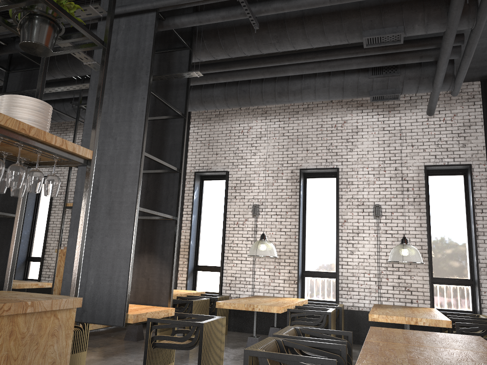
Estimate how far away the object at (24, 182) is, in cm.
290.1
